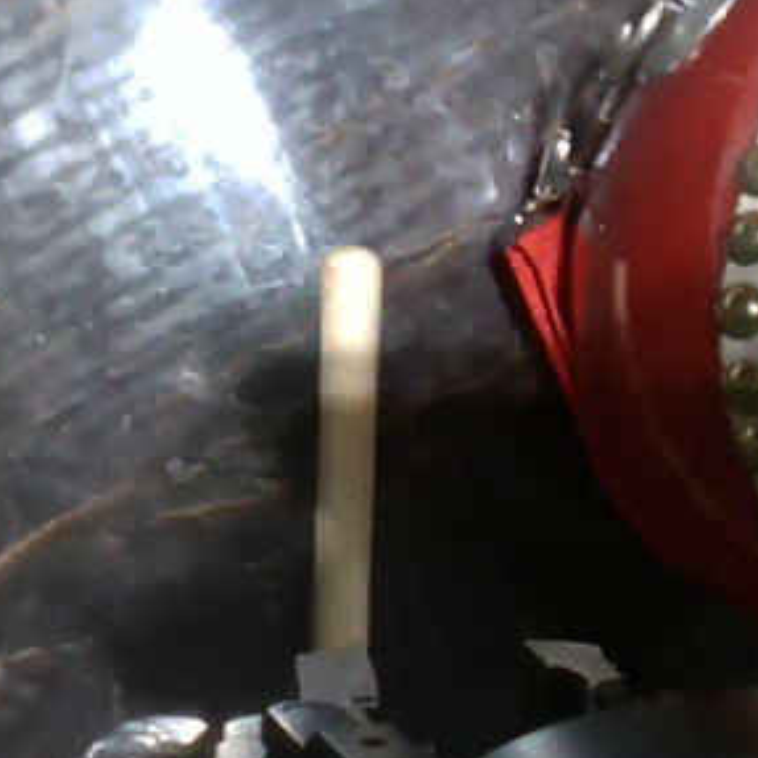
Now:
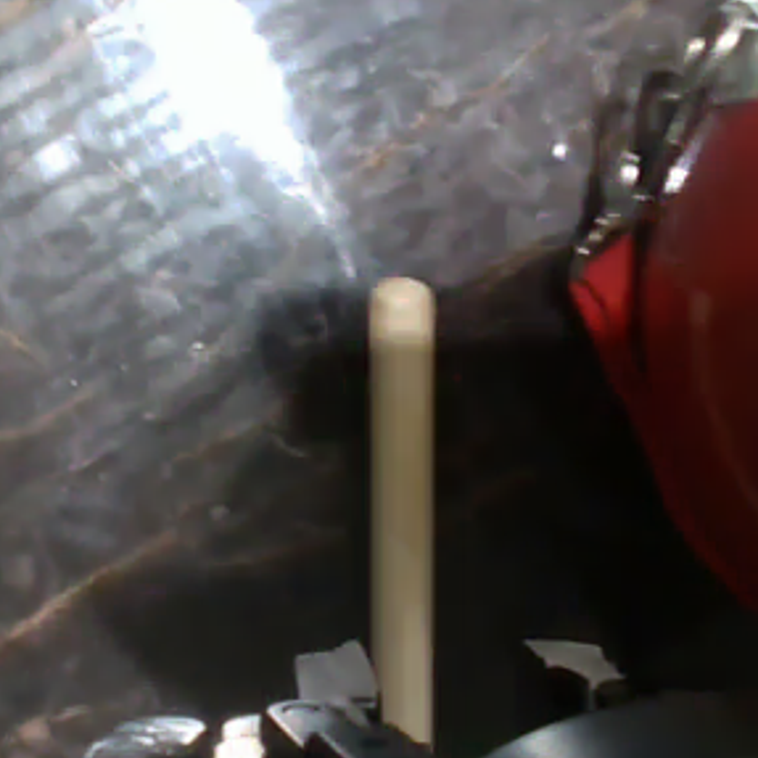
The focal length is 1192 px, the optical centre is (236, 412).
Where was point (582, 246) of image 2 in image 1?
[518, 215]
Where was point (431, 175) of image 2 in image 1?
[385, 154]
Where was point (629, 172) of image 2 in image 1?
[562, 148]
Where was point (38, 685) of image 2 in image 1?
out of view
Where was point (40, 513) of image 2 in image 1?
[5, 463]
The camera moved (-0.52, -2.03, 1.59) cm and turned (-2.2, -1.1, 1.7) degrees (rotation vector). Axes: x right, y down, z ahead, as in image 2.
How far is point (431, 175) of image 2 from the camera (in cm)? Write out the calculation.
Same point in image 1: (385, 154)
Lens distortion: small
With the camera's turn undone = (385, 154) rotated by (2.2, 1.1, -1.7) degrees = (401, 100)
Disparity in y = 100 - 175 = -75 px
Pixels from centre = 100 - 412 = -312 px
Depth = (focal length * move down - pixels from centre * move ahead) / disparity = (1192 * (-2.03) - (-312) * 1.59) / (-75) = (-2419.76 - (-496.08)) / (-75) = -1923.68 / (-75) = 25.6 cm
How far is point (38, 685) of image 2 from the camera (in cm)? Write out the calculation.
Same point in image 1: out of view, so can't triangulate
Depth ~ 27.9 cm
